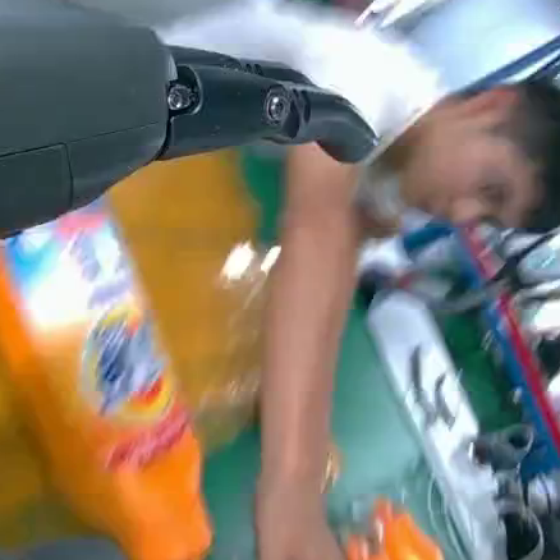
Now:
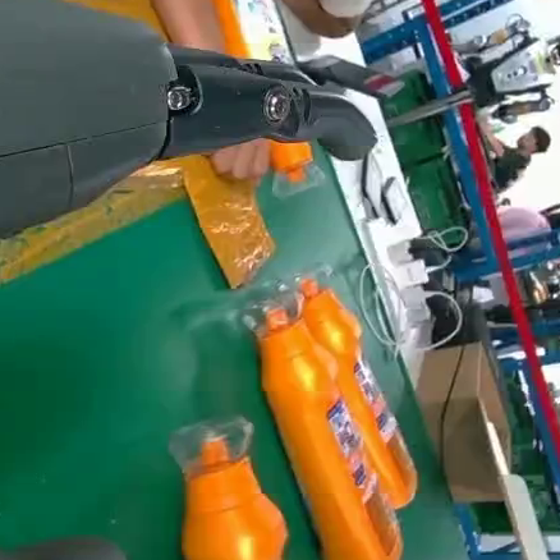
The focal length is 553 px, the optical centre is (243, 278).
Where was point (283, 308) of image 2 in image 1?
[363, 538]
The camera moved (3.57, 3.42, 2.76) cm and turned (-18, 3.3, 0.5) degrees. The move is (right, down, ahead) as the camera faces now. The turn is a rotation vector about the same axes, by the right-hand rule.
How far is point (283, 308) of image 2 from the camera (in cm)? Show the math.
Match in image 1: (363, 538)
Lens distortion: small
Corrected for the turn = (363, 538) rotated by (18, -3.3, -0.5) degrees = (322, 345)
Disparity in x = 322 - 283 = 39 px
Pixels from centre = 322 - 243 = 79 px
Depth = (focal length * move right - pixels from centre * move ahead) / disparity = (553 * 3.57 - 79 * 2.76) / 39 = (1974.21 - 218.04) / 39 = 1756.17 / 39 = 45.0 cm
